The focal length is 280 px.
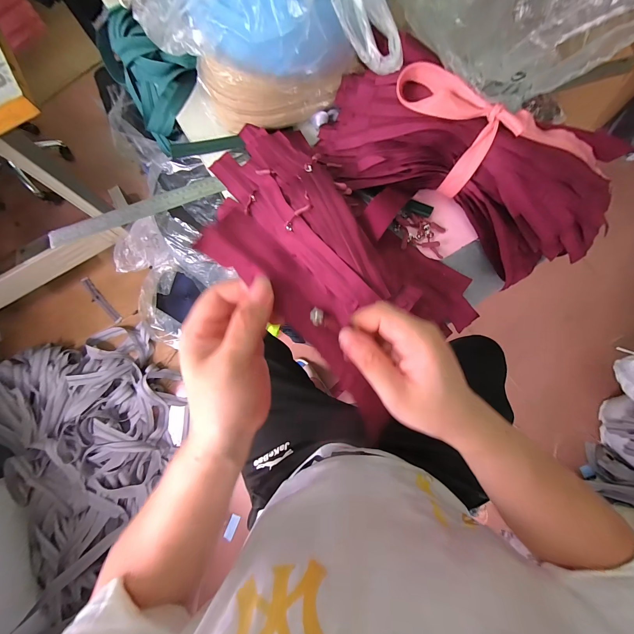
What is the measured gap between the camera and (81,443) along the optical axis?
3.031ft

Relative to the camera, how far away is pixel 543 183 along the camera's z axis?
1.109 feet

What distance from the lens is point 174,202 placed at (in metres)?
0.444

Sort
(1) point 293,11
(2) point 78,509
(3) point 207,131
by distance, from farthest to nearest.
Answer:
1. (2) point 78,509
2. (3) point 207,131
3. (1) point 293,11

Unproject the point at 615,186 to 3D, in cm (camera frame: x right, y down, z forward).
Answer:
(131.9, -57.7, 121.8)

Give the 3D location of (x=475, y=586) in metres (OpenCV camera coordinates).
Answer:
(0.126, 0.214, 0.218)

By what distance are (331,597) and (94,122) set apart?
1921 millimetres

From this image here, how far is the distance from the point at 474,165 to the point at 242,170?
336mm

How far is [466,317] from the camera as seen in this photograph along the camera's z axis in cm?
41.5

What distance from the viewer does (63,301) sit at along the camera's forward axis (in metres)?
1.097

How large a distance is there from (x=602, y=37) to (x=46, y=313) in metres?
1.610

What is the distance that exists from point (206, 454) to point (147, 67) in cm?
62.3

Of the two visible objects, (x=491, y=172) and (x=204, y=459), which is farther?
(x=491, y=172)

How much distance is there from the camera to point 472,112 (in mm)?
329

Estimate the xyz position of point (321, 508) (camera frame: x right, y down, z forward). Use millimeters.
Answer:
(6, 219, 314)

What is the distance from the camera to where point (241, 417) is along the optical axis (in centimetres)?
20.5

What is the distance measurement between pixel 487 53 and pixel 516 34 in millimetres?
31

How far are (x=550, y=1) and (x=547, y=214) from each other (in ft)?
0.784

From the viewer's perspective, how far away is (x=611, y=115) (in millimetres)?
1069

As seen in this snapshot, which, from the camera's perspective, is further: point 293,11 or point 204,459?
point 293,11

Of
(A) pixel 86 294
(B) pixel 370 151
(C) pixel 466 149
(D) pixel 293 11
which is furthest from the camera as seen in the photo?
(A) pixel 86 294

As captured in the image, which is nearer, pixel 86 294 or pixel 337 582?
pixel 337 582

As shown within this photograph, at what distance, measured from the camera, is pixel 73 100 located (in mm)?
1276
